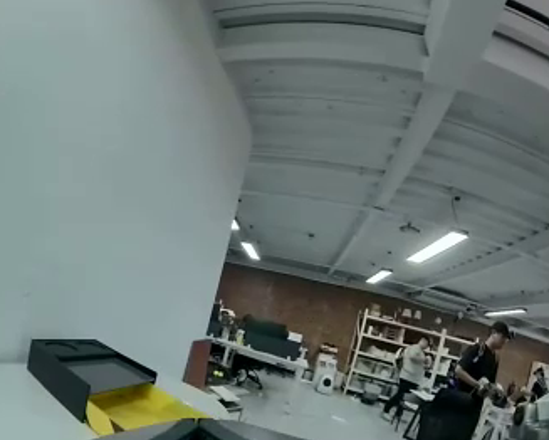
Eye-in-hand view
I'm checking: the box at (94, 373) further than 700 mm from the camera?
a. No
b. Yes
a.

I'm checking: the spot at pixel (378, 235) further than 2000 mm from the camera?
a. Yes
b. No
a.

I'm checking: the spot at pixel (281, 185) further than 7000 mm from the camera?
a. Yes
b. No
b.

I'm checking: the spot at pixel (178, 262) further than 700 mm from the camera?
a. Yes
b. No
a.

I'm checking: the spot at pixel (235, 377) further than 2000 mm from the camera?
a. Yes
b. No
a.

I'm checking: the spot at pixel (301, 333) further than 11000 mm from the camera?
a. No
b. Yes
a.

